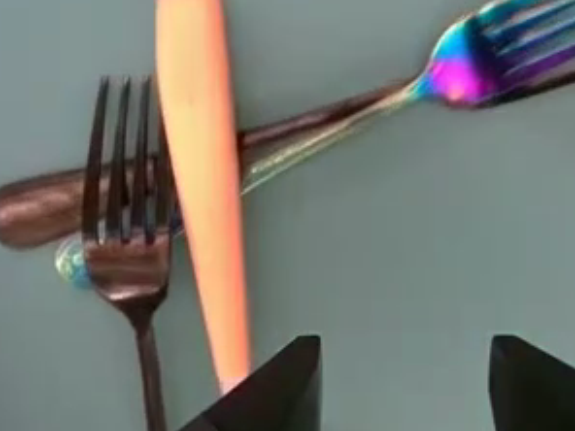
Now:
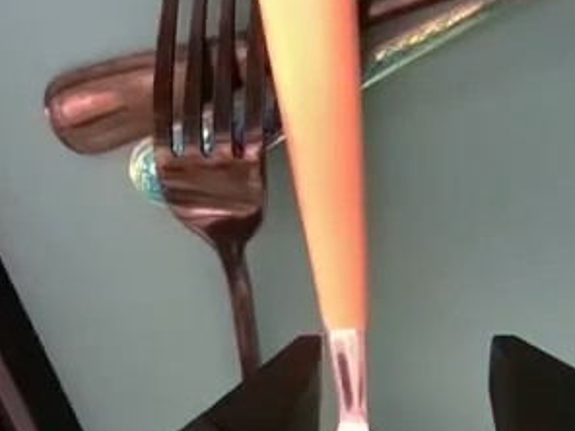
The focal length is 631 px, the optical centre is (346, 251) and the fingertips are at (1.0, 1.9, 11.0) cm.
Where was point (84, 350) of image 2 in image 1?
[0, 418]
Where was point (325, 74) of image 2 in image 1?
[214, 184]
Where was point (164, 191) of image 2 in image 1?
[89, 274]
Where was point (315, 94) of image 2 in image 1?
[208, 198]
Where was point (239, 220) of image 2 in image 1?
[149, 294]
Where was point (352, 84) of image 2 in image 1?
[234, 190]
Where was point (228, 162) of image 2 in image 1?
[141, 249]
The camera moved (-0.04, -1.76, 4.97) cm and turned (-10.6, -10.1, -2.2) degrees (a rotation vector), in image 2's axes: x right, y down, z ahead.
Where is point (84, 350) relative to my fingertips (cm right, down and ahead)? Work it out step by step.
In image 1: (0, 418)
Lens distortion: small
With the camera's turn undone = (0, 418) rotated by (10.6, 10.1, 2.2) degrees = (137, 280)
Parallax in y = 280 - 350 = -70 px
Pixels from centre = 280 - 251 = 29 px
Depth = (focal length · move down - pixels from centre · move ahead) / parallax = (631 · (-1.76) - 29 · 4.97) / (-70) = (-1110.56 - 144.13) / (-70) = -1254.69 / (-70) = 17.9 cm
Right of the camera = (x - centre x) · depth / focal length = (84 - 346) · 17.9 / 631 = -7.4 cm
Down from the camera = (y - centre y) · depth / focal length = (350 - 251) · 17.9 / 631 = 2.8 cm
Offset = (right, down, depth) - fingertips = (-7.4, 2.8, 17.9) - (1.0, 1.9, 11.0) = (-8.4, 0.9, 6.9) cm
Is that point where the fingertips would close? no
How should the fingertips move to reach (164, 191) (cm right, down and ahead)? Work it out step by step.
In image 1: (89, 274)
Lens distortion: small
With the camera's turn undone = (89, 274) rotated by (10.6, 10.1, 2.2) degrees = (211, 151)
Parallax in x = 211 - 164 = 47 px
Pixels from centre = 211 - 346 = -135 px
Depth = (focal length · move right - pixels from centre · move ahead) / parallax = (631 · (-0.04) - (-135) · 4.97) / 47 = (-25.24 - (-670.95)) / 47 = 645.71 / 47 = 13.7 cm
Right of the camera = (x - centre x) · depth / focal length = (164 - 346) · 13.7 / 631 = -4.0 cm
Down from the camera = (y - centre y) · depth / focal length = (191 - 251) · 13.7 / 631 = -1.3 cm
Offset = (right, down, depth) - fingertips = (-4.0, -1.3, 13.7) - (1.0, 1.9, 11.0) = (-5.0, -3.2, 2.7) cm
Is that point where the fingertips would close? no
